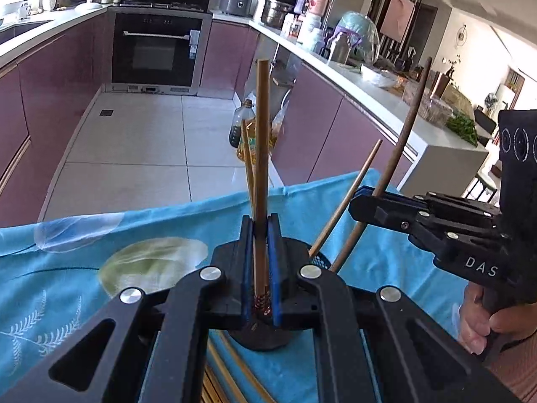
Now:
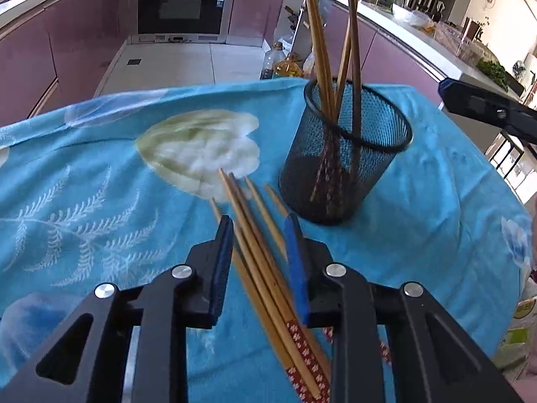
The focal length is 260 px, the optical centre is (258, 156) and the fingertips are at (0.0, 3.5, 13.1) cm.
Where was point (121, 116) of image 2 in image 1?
[84, 243]
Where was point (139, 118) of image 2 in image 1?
[101, 246]
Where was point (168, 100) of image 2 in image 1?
[125, 228]
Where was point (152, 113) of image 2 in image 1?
[113, 241]
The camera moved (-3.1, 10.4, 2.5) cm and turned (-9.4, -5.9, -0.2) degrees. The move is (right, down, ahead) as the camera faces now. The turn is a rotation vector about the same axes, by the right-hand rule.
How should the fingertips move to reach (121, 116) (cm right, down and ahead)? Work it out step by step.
Match in image 1: (84, 243)
Lens distortion: too large to triangulate
Depth by eye ≈ 25.2 cm
Right of the camera ≈ -14.9 cm
Down from the camera ≈ -4.4 cm
From the fingertips = (right, down, depth) − fingertips = (-14.9, -4.4, 25.2) − (0.0, 3.5, 13.1) = (-14.9, -7.9, 12.1) cm
Is that point where the fingertips would close? no
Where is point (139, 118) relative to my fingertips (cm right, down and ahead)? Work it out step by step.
Match in image 1: (101, 246)
Lens distortion: too large to triangulate
Depth by eye ≈ 25.8 cm
Right of the camera ≈ -12.9 cm
Down from the camera ≈ -4.1 cm
From the fingertips = (right, down, depth) − fingertips = (-12.9, -4.1, 25.8) − (0.0, 3.5, 13.1) = (-12.9, -7.6, 12.7) cm
Is that point where the fingertips would close? no
